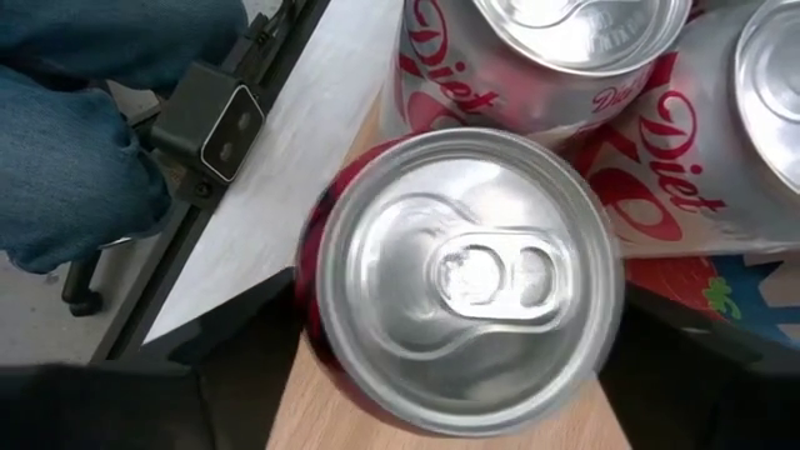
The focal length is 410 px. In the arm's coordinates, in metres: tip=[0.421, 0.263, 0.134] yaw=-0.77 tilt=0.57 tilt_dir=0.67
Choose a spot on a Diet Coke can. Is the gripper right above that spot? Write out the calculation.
Diet Coke can: pixel (690, 164)
Where the gripper would land: (437, 294)
Gap right in the image: about 0.056 m
Gap up in the image: about 0.030 m
Image right, in the arm's axes = (cos(yaw), sin(yaw)) = (cos(-0.77), sin(-0.77)) = (0.718, -0.696)
Image up, in the arm's axes = (-sin(yaw), cos(yaw)) = (0.696, 0.718)
Move = gap right * image right + gap up * image up = 0.056 * (0.718, -0.696) + 0.030 * (0.696, 0.718) = (0.061, -0.017) m
New position = tip + move = (0.421, 0.263) + (0.061, -0.017) = (0.482, 0.246) m
Length of the move = sqrt(0.061^2 + (-0.017)^2) = 0.063 m
Lined up (within 0.02 m)? 0.063 >= 0.02, so no
